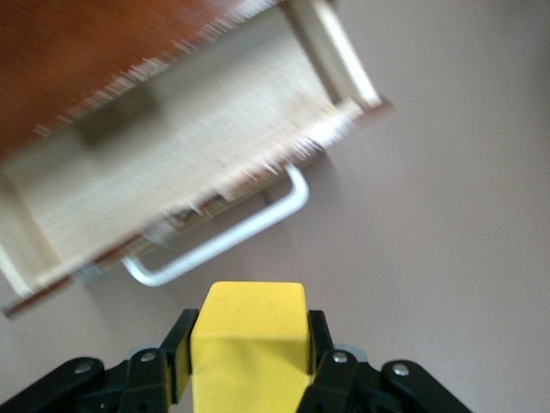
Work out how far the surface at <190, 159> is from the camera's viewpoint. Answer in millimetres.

302 mm

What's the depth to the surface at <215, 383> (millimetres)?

133 mm

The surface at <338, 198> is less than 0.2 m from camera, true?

nope

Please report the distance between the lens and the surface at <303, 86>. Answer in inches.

11.8 in

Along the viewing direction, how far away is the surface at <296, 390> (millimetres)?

131 mm

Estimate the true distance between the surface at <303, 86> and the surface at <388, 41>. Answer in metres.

0.201 m

